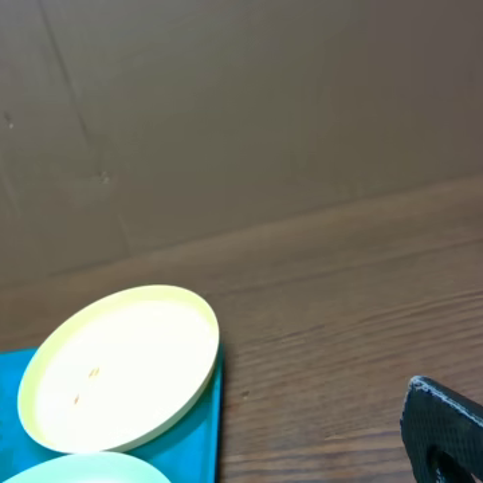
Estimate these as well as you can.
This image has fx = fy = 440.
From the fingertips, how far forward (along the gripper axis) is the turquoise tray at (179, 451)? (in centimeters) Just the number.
14.8
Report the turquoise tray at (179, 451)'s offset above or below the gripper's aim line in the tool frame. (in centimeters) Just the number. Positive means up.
-19.6
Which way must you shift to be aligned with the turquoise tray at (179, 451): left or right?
left
